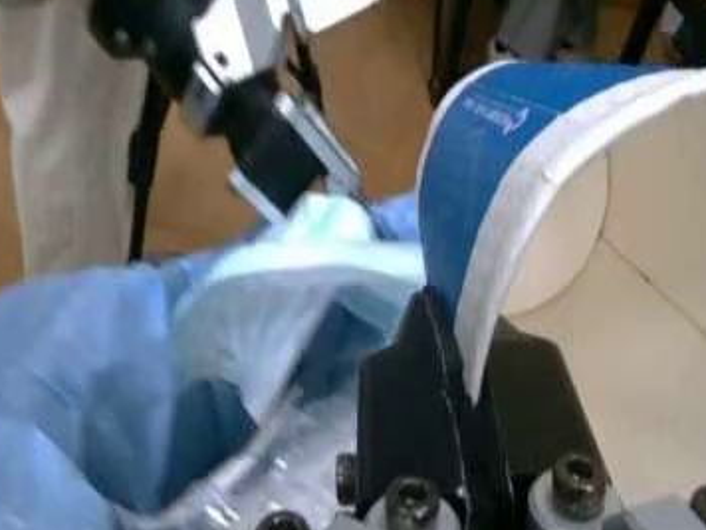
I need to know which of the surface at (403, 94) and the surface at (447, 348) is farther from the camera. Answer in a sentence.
Of the surface at (403, 94) and the surface at (447, 348), the more remote from the camera is the surface at (403, 94).
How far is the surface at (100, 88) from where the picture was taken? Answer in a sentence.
From the viewpoint of this photo, the surface at (100, 88) is 0.945 m away.
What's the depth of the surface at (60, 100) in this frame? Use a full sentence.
The distance from the camera to the surface at (60, 100) comes out to 0.926 m.
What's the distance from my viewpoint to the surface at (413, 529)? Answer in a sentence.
The distance from the camera to the surface at (413, 529) is 0.086 m.
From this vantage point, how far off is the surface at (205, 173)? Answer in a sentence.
The range from the camera to the surface at (205, 173) is 1.719 m.
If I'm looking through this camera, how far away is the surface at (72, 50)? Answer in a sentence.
In this image, the depth of the surface at (72, 50) is roughly 0.912 m.
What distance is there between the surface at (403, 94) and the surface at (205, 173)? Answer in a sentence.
Measured point to point, the surface at (403, 94) and the surface at (205, 173) are 0.689 m apart.
